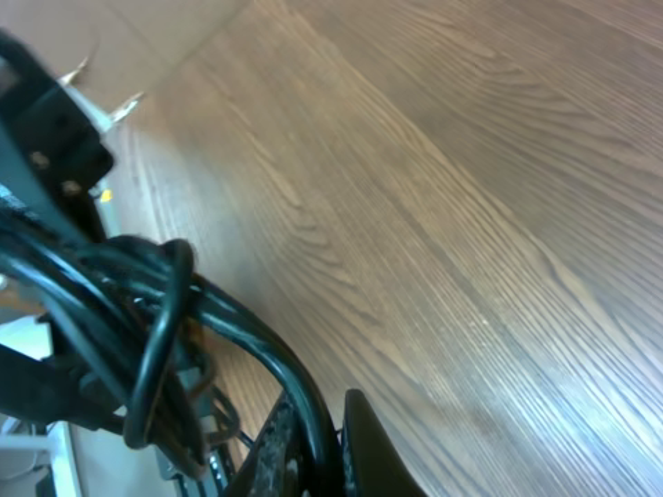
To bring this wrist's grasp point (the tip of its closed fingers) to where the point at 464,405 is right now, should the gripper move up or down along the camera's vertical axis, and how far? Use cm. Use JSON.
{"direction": "down", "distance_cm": 9.9}

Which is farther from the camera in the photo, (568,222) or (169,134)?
(169,134)

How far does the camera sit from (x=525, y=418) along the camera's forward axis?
13.90 inches

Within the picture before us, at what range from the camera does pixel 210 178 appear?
0.650 metres

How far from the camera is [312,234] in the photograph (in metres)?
0.525

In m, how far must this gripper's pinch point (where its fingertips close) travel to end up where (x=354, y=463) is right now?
0.032

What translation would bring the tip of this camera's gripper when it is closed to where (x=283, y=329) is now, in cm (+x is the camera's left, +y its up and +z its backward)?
(5.3, -5.4, -39.6)

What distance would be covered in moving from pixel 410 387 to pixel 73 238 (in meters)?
0.325

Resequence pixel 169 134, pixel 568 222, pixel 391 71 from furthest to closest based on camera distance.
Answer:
pixel 169 134, pixel 391 71, pixel 568 222

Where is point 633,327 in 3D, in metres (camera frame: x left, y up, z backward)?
(-0.236, -0.062, -0.344)

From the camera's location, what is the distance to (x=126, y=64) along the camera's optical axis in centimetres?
79.5

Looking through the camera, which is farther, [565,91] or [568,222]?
[565,91]

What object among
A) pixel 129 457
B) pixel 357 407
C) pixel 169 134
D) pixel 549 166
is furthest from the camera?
pixel 129 457

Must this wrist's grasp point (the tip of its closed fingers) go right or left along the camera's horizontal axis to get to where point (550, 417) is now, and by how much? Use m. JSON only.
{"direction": "right", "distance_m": 0.170}

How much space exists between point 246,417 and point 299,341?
0.095 meters

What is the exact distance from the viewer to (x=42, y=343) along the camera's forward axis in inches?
14.84

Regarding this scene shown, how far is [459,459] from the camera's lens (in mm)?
364

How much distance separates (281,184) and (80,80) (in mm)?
476

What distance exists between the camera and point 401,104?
1.778ft

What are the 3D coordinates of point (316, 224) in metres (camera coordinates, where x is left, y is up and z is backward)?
(0.017, 0.028, -0.527)

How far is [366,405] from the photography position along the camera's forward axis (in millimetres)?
83

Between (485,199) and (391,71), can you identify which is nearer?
(485,199)

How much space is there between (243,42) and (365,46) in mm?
250

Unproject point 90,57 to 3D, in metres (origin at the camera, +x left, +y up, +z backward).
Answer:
(0.411, 0.327, -0.765)

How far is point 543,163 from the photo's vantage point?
1.409ft

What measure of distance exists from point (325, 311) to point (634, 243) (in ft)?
0.951

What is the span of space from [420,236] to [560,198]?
135 millimetres
